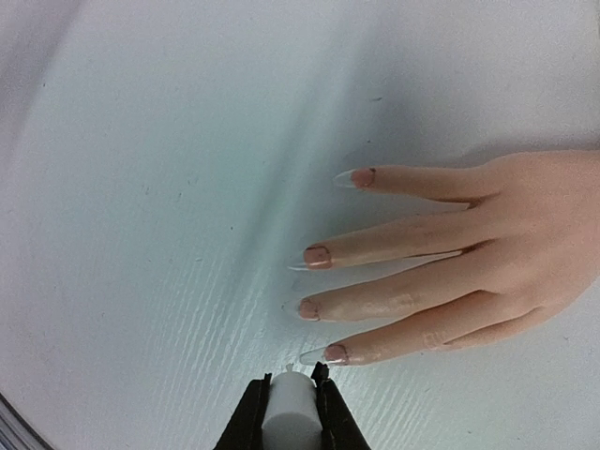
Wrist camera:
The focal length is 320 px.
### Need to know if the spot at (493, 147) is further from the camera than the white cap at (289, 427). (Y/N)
Y

